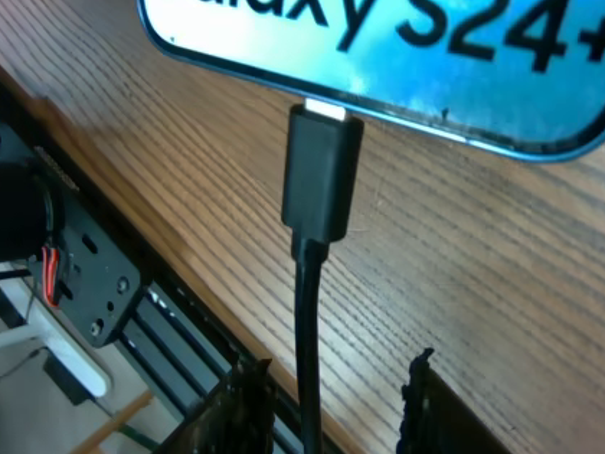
**Question:** I'd like to know which is nearer the camera: the spot at [392, 231] or the spot at [529, 173].
**Answer:** The spot at [529, 173]

**Question:** What's the camera's distance to the spot at [506, 349]? Give it in centimeters. A rough figure will do. Say it as you would aloud.
**Answer:** Twenty-two centimetres

**Question:** Report the depth value at the spot at [376, 238]. Give it in centimeters. A rough figure will do. Say it as you would aloud.
**Answer:** Twenty-four centimetres

**Question:** Where along the depth axis is the spot at [238, 314], counting from the camera? Give it in centimeters. A rough figure will do. Say it as you would aloud.
**Answer:** Twenty-nine centimetres

